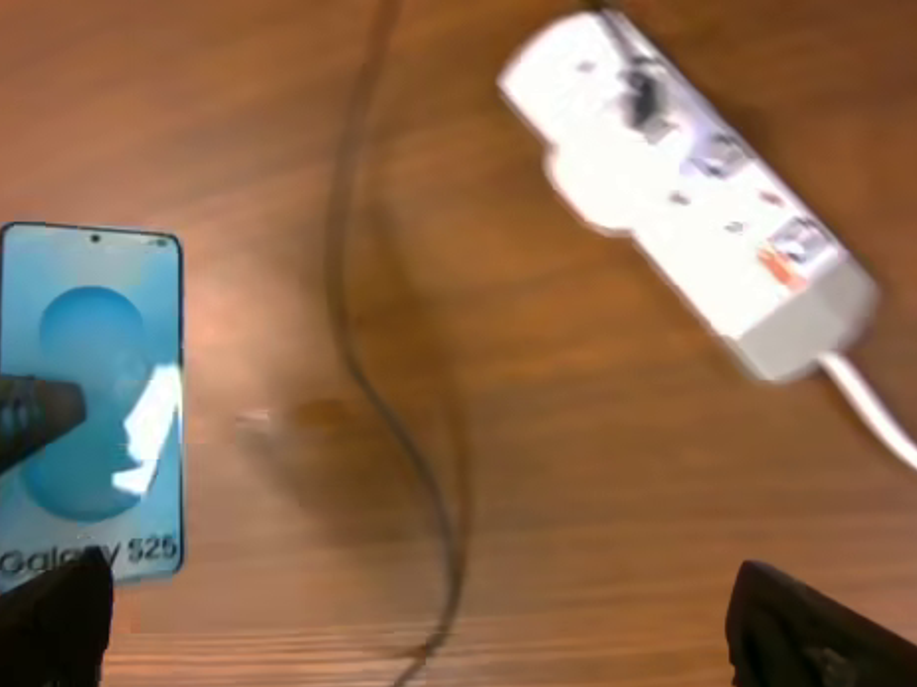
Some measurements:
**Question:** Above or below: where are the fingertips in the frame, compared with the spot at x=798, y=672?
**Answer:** above

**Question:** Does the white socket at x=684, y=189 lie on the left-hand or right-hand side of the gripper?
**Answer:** right

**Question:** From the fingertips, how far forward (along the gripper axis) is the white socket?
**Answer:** 9.3in

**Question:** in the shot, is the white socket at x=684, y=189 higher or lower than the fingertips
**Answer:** higher

